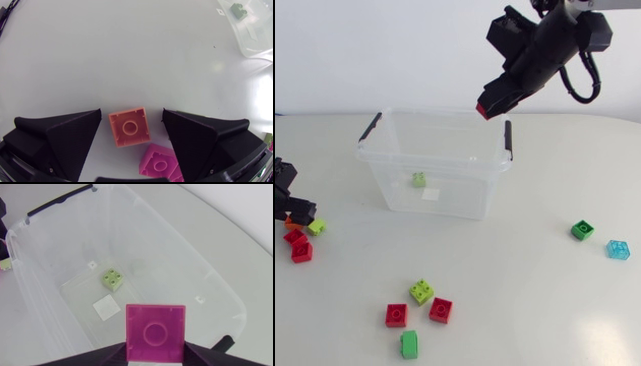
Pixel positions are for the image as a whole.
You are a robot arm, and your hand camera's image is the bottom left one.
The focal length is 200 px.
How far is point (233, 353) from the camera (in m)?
0.36
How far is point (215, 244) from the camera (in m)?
0.47
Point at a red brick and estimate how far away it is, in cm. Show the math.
Position in the image: (154, 332)
Endpoints: (126, 333), (184, 333)
Size in the image = 184 - 126 = 58 px
Actual size ~ 3.0 cm
Depth = focal length * actual size / size in the image = 200 * 3.0 / 58 = 10.3 cm
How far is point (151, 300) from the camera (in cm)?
36.4
